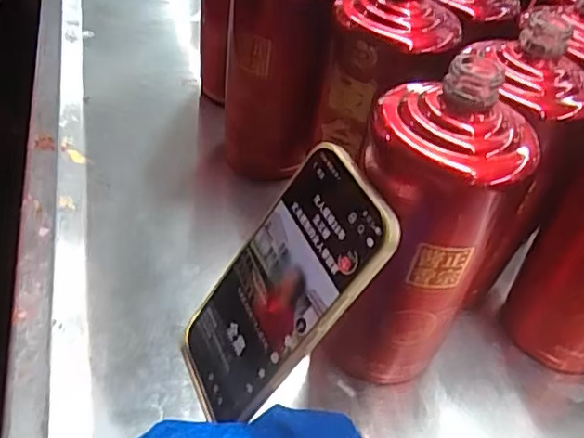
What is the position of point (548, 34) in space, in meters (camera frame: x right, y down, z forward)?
(0.137, -0.098, 0.325)

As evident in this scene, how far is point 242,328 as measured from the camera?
339mm

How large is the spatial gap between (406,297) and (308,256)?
0.06 m

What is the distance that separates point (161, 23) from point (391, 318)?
1239 mm

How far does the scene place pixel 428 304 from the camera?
0.32 m

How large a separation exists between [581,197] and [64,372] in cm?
31.6

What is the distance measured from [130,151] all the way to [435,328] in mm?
314

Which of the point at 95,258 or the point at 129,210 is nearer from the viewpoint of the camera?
the point at 95,258

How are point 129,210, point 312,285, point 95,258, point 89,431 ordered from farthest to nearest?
point 129,210 → point 95,258 → point 89,431 → point 312,285

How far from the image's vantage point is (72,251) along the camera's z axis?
0.42 metres

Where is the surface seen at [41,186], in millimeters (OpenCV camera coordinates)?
(-192, -25, 467)

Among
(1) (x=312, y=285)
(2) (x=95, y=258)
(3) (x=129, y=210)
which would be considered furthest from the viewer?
(3) (x=129, y=210)

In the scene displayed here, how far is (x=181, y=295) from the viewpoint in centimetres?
40.9

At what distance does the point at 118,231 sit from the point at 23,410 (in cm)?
15.3

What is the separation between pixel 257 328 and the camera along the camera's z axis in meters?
0.33

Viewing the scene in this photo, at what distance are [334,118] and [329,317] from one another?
6.31 inches

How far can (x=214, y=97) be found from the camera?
594 millimetres

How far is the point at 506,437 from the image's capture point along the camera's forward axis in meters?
0.36

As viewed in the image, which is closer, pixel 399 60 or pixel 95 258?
pixel 399 60

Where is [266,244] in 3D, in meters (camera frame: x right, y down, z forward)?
(-0.014, 0.014, 0.337)

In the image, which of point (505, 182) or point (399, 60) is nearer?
point (505, 182)

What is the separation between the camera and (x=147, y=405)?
0.35 m

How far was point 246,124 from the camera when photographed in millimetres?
493
